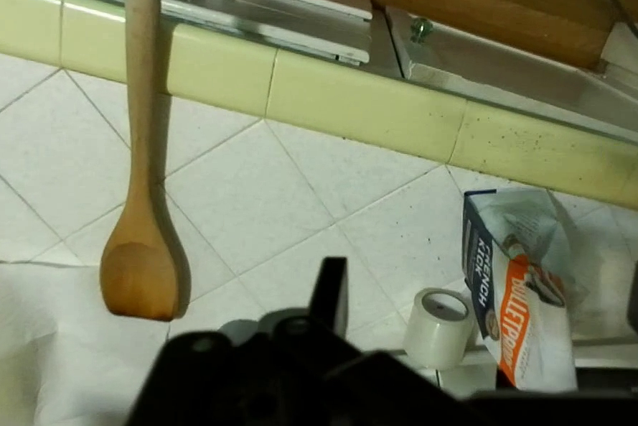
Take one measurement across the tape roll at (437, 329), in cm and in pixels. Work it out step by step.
True size ~ 7.6 cm
Edges: (432, 369), (452, 290)
Size in pixels = sqrt((452 - 432)**2 + (369 - 290)**2) = 81 px
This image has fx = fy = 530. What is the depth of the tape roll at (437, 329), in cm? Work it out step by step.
Depth = focal length * true size / size in pixels = 530 * 7.6 / 81 = 49.7 cm
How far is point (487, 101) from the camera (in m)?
0.446
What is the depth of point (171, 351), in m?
0.106
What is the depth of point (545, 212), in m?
0.412
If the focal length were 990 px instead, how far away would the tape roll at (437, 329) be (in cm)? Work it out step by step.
Depth = focal length * true size / size in pixels = 990 * 7.6 / 81 = 92.9 cm
